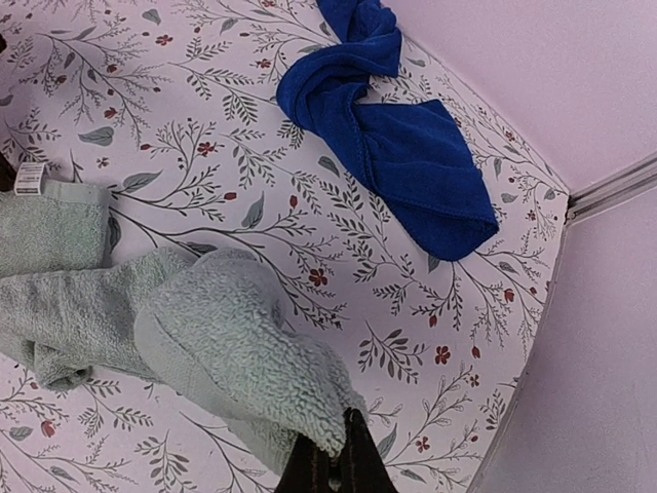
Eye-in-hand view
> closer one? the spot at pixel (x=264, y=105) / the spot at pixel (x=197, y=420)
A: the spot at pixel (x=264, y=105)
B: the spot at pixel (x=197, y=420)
B
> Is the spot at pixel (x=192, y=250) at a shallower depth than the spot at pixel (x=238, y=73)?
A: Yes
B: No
A
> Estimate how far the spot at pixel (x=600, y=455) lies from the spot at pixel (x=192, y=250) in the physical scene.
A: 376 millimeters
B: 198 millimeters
A
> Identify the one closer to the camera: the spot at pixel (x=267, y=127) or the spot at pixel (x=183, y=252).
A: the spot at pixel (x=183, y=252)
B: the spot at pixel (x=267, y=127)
A
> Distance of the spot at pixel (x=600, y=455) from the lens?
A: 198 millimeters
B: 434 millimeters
A
